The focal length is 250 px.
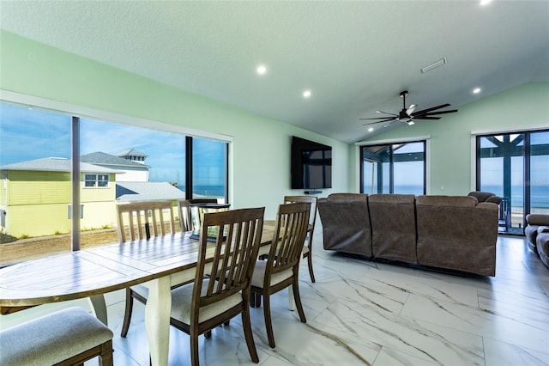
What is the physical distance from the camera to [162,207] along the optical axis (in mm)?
2375

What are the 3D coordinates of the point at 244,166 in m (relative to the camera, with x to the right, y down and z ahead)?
(-0.53, -0.29, 4.43)

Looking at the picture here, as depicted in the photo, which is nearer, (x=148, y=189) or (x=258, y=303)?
(x=258, y=303)

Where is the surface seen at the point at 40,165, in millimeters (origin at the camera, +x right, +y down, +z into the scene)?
(-2274, -171, 2459)

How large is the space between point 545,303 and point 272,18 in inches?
153

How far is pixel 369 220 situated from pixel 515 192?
5009 mm

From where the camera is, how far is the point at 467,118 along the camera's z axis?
6.54 metres

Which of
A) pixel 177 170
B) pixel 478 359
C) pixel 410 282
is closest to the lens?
pixel 478 359

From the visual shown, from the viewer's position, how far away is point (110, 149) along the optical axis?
291 centimetres

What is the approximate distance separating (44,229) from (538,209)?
8895 millimetres

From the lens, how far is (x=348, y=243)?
3820 mm

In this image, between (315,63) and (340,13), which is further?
(315,63)

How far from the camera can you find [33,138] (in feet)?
7.89

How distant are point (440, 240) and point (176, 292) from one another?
309cm

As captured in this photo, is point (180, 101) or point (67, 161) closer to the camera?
point (67, 161)

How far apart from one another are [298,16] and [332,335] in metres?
2.92

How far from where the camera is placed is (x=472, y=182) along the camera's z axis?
21.2 feet

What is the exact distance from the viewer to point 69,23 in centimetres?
214

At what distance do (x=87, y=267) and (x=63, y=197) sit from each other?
1.71 meters

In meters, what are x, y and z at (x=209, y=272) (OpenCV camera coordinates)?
(-0.41, 0.56, 1.59)

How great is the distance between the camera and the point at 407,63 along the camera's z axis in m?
3.87

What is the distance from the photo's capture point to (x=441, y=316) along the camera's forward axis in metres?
2.27

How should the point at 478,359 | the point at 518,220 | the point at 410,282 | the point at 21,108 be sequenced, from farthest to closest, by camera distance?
the point at 518,220 > the point at 410,282 > the point at 21,108 > the point at 478,359
